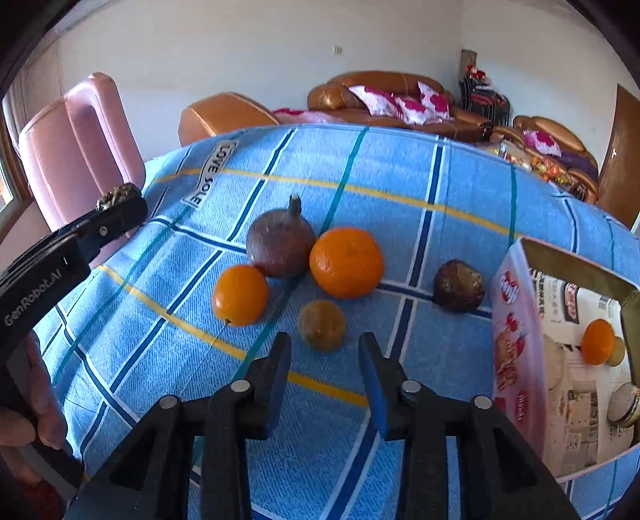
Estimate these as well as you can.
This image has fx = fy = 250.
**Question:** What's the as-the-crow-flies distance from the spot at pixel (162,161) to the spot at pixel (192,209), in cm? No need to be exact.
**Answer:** My estimate is 20cm.

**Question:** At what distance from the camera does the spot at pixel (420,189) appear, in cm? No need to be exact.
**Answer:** 19cm.

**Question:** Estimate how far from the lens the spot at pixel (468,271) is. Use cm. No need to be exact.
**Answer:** I'd estimate 14cm.

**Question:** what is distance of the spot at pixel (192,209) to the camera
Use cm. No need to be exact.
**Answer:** 23cm or so.

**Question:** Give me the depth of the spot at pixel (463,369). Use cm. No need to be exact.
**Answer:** Close to 12cm.

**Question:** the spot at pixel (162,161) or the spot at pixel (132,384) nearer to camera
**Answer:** The nearer one is the spot at pixel (132,384).

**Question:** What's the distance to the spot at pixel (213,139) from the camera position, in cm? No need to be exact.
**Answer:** Roughly 27cm.

